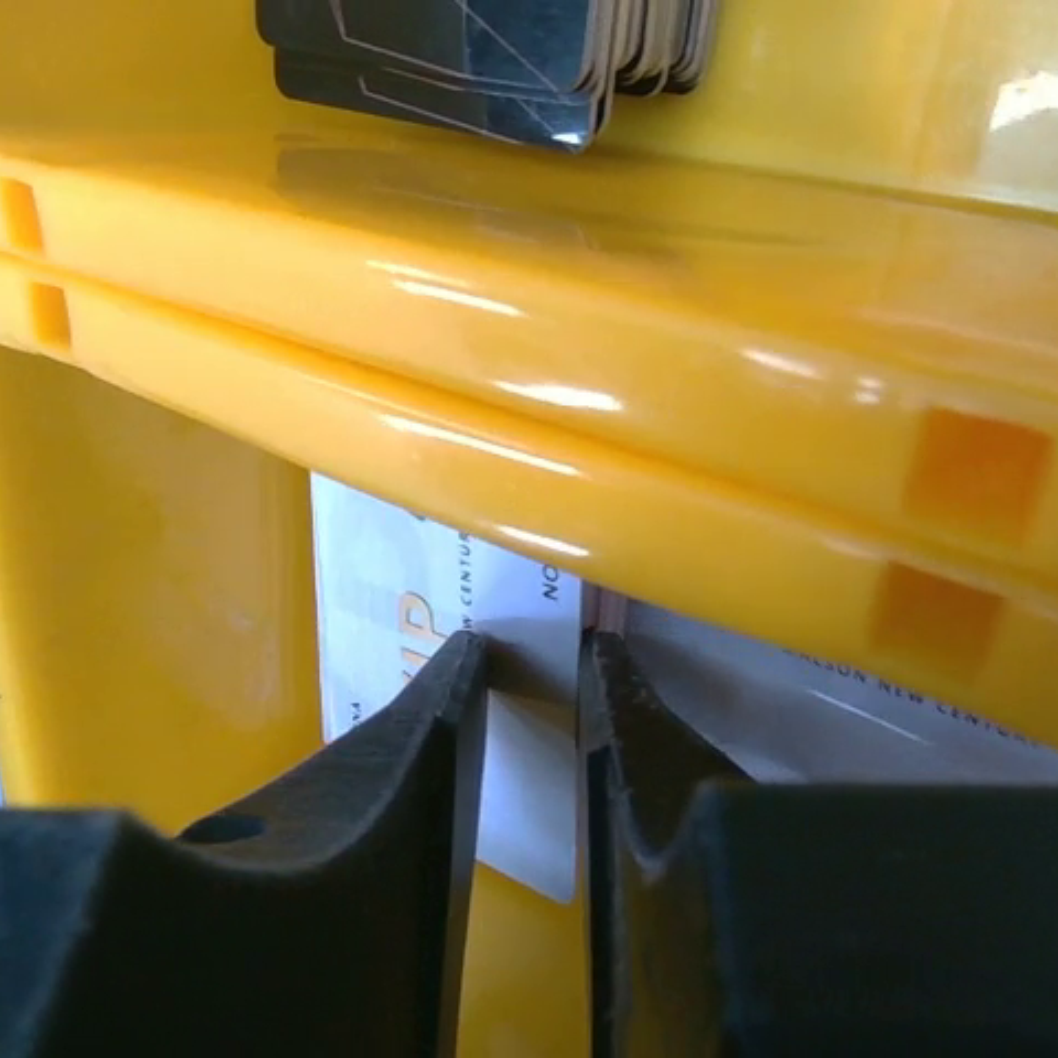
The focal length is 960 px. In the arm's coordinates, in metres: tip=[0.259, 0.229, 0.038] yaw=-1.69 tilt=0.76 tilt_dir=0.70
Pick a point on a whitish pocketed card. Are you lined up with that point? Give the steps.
Whitish pocketed card: at (413, 583)
Where the gripper would land if it went straight down: (531, 651)
Error right in the image ~ -0.017 m
Error up in the image ~ 0.010 m
Image right, in the arm's axes = (cos(yaw), sin(yaw)) = (cos(-1.69), sin(-1.69)) = (-0.119, -0.993)
Image up, in the arm's axes = (-sin(yaw), cos(yaw)) = (0.993, -0.119)
Move = error right * image right + error up * image up = -0.017 * (-0.119, -0.993) + 0.010 * (0.993, -0.119) = (0.012, 0.016) m
New position = tip + move = (0.259, 0.229) + (0.012, 0.016) = (0.271, 0.245) m
Length of the move = sqrt(0.012**2 + 0.016**2) = 0.02000 m
Lined up (within 0.02 m)? 0.02000 >= 0.02, so no
